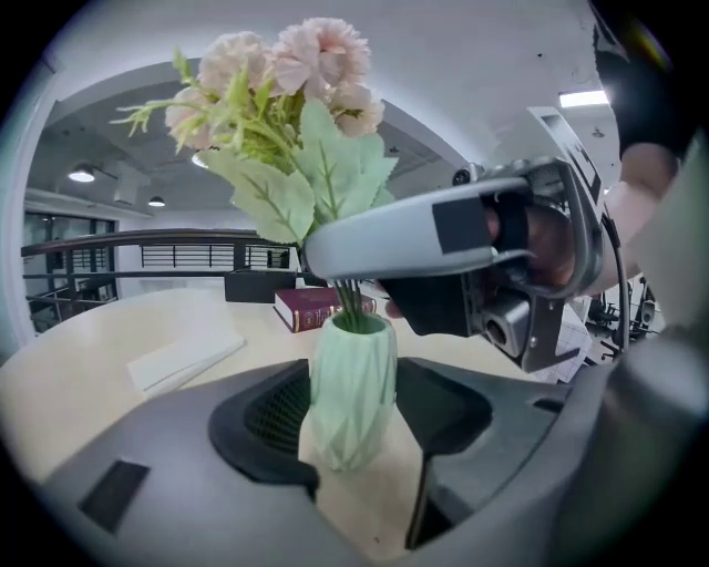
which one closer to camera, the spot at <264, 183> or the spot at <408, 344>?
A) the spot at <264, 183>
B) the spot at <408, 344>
A
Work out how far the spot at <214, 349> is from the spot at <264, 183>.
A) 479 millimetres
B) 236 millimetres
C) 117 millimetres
B
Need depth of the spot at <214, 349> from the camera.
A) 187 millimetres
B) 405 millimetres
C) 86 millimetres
A
